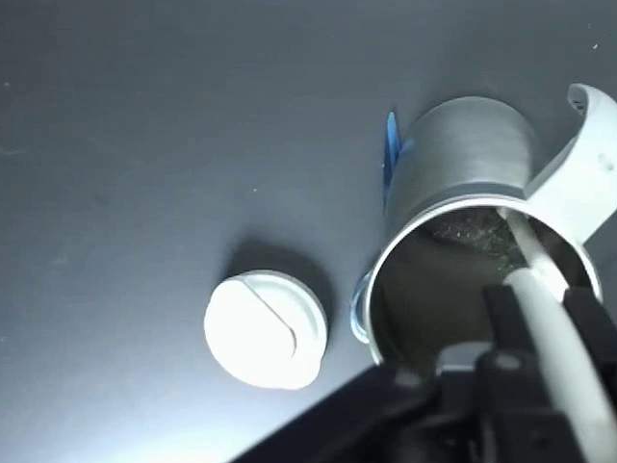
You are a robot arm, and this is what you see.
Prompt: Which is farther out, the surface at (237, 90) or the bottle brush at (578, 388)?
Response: the surface at (237, 90)

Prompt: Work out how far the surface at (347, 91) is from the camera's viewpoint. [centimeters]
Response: approx. 45.9 centimeters

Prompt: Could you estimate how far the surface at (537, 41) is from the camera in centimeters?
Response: approx. 42.5 centimeters

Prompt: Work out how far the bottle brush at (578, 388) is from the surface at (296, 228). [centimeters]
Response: approx. 37.9 centimeters

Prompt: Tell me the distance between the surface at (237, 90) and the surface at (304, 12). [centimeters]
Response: approx. 6.7 centimeters

